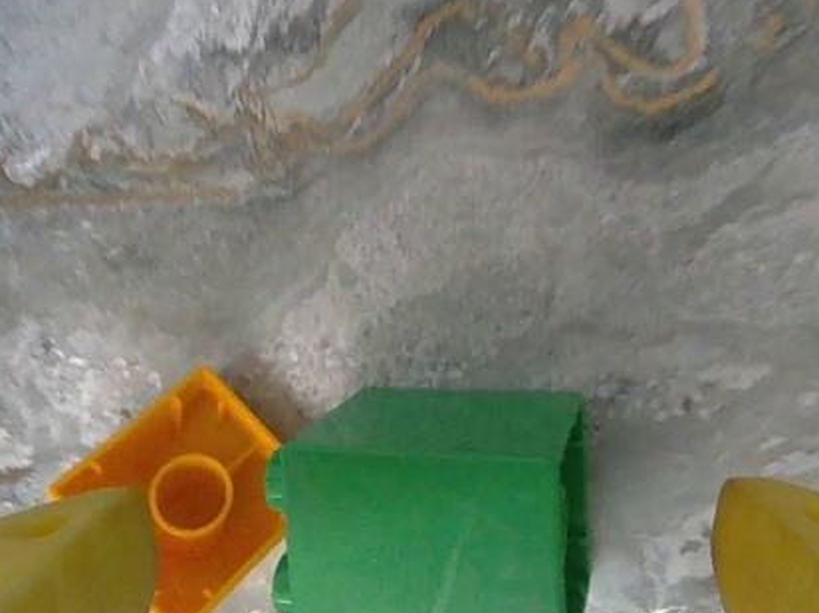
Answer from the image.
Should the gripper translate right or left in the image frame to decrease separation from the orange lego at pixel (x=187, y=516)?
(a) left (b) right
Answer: a
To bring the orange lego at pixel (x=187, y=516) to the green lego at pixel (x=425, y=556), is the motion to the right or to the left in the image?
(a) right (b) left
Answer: a
